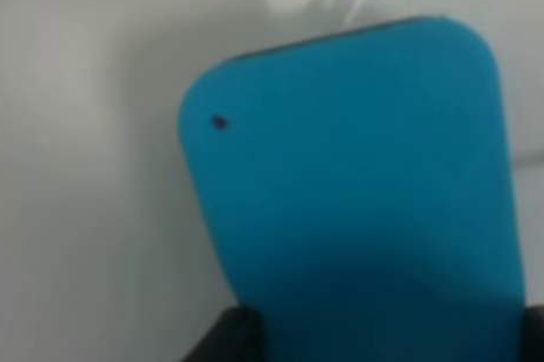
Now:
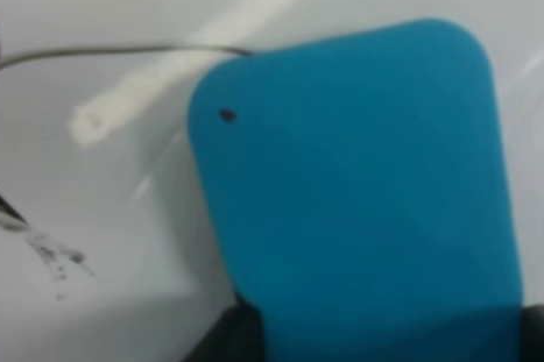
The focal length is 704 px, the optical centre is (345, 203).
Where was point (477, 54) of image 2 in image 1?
moved
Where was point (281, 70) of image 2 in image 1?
moved
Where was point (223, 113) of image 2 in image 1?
moved
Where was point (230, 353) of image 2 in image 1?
on the gripper
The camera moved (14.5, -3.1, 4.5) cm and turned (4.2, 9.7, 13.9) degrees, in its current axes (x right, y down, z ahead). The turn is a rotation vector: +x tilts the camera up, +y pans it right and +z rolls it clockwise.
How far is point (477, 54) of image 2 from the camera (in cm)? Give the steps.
In image 1: it moved, so can't triangulate
Depth ≈ 11.6 cm
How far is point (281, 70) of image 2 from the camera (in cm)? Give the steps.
In image 1: it moved, so can't triangulate
Depth ≈ 11.4 cm
